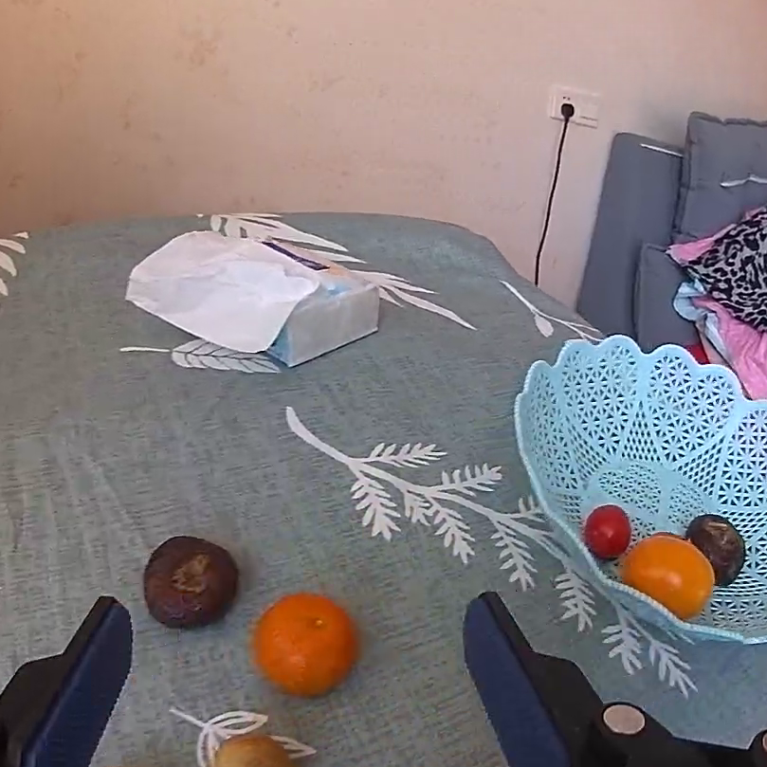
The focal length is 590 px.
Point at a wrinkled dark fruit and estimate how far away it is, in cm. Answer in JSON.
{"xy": [192, 582], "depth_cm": 23.2}
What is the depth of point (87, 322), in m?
0.416
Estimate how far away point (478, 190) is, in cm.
124.0
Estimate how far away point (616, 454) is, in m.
0.329
